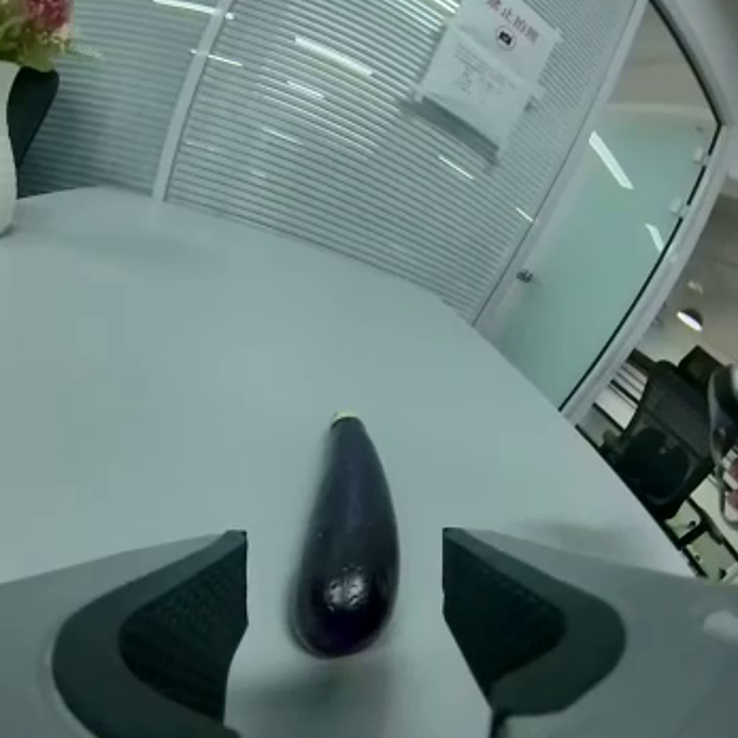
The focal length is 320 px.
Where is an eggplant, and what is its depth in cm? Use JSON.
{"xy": [347, 579], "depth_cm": 10.9}
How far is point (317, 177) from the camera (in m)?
0.79
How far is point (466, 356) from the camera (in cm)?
55.4
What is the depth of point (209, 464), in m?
0.18
